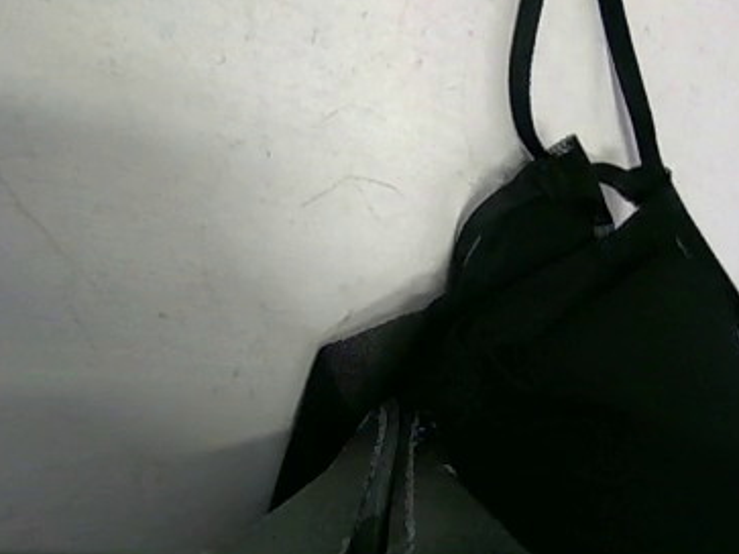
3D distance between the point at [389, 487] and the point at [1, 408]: 4.8 cm
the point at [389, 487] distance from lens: 10.1 cm
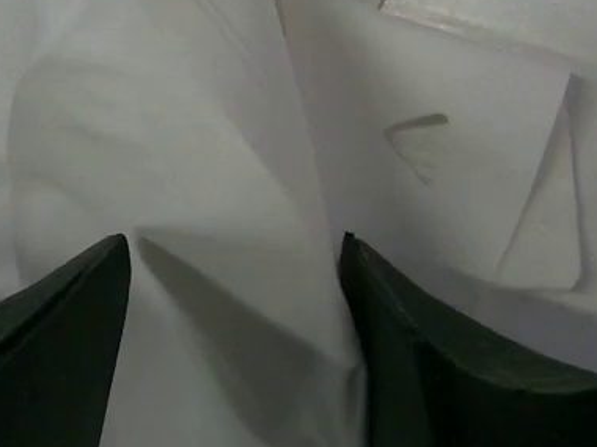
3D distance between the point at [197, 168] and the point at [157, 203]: 1.5 cm
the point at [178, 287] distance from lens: 15.1 cm
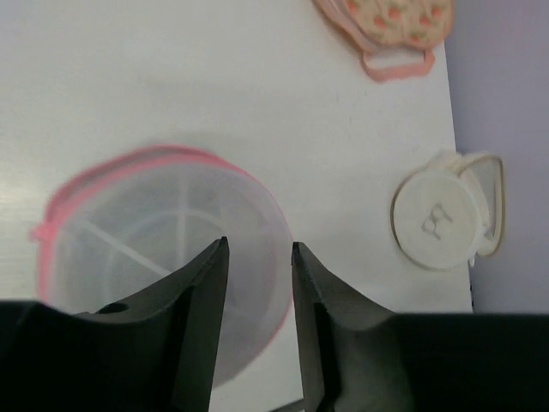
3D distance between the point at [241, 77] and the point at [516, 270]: 58.6 cm
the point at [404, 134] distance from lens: 56.2 cm
